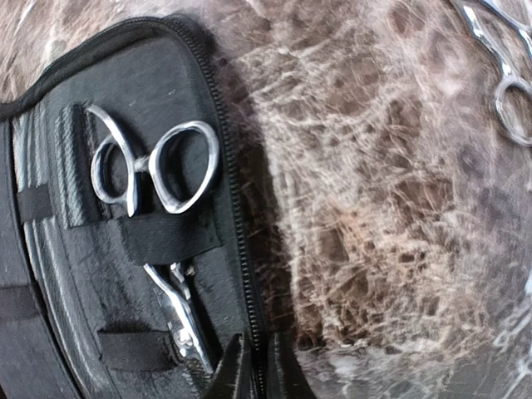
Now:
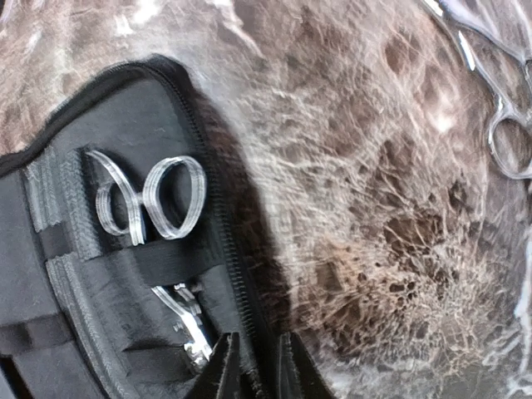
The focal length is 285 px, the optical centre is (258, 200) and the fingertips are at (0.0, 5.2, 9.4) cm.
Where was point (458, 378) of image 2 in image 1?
[469, 360]
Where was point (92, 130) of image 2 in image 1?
[94, 87]
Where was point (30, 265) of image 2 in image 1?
[6, 227]
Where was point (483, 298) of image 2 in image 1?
[495, 270]
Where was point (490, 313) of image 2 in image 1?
[502, 288]
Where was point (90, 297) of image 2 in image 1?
[68, 268]
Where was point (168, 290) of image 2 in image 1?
[159, 270]
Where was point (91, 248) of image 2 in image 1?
[75, 215]
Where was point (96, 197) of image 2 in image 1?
[93, 158]
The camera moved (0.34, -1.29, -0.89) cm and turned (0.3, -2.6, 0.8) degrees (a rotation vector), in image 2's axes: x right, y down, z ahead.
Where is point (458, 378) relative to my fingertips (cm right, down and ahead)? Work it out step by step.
Same point in image 1: (469, 360)
Lens distortion: noticeable, but triangulation still works here
Corrected for the turn = (469, 360) rotated by (-0.3, 2.6, -0.8) degrees = (493, 365)
Parallax in x = 493 - 458 = 35 px
Pixels from centre = 493 - 258 = 235 px
Depth = (focal length * move right - pixels from centre * move ahead) / parallax = (285 * 0.34 - 235 * (-0.89)) / 35 = (96.9 - (-209.15)) / 35 = 306.05 / 35 = 8.7 cm
Right of the camera ~ 8.9 cm
Down from the camera ~ 7.9 cm
Offset = (right, down, depth) - fingertips = (8.9, 7.9, 8.7) - (0.0, 5.2, 9.4) = (8.9, 2.7, -0.7) cm
If I closed now, would that point be between the fingertips? no
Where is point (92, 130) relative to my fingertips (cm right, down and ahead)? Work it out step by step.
Same point in image 1: (94, 87)
Lens distortion: too large to triangulate
Estimated depth ~ 11.9 cm
Right of the camera ~ -8.0 cm
Down from the camera ~ -3.4 cm
Offset = (right, down, depth) - fingertips = (-8.0, -3.4, 11.9) - (0.0, 5.2, 9.4) = (-8.0, -8.6, 2.5) cm
If I closed now, would that point be between the fingertips? no
